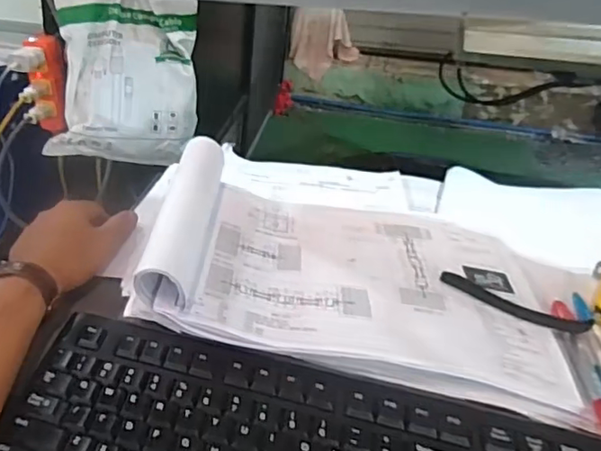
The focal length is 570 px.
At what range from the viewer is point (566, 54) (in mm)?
2254

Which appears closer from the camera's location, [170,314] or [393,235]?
[170,314]

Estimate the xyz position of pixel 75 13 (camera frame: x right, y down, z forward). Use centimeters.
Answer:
(-31.0, -29.1, 70.8)

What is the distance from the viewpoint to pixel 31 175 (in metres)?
0.882

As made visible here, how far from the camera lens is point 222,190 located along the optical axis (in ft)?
1.897

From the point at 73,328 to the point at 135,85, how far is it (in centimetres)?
42.2

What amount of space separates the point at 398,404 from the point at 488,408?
0.059 m

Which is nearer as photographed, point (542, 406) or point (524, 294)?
point (542, 406)

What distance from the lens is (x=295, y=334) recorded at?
43.7 centimetres

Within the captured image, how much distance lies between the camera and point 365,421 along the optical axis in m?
0.403

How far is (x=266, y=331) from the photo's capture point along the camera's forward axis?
1.421 ft

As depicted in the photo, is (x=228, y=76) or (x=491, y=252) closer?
(x=491, y=252)

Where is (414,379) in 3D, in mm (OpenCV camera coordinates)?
(71, 101, 432)

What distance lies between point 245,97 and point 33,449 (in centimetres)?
228.1

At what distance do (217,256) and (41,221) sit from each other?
0.572ft

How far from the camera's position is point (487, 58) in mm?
2418

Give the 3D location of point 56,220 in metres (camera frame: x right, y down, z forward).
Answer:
(-0.230, -0.003, 0.503)

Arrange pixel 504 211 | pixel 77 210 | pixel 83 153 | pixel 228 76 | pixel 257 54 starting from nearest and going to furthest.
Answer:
1. pixel 77 210
2. pixel 504 211
3. pixel 83 153
4. pixel 228 76
5. pixel 257 54

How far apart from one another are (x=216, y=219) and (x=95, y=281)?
12.5 cm

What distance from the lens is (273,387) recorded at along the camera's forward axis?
16.25 inches

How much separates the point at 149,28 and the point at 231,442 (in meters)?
0.587

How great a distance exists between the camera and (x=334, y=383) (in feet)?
1.377

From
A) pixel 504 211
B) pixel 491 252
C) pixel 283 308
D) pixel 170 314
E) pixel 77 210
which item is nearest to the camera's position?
pixel 170 314
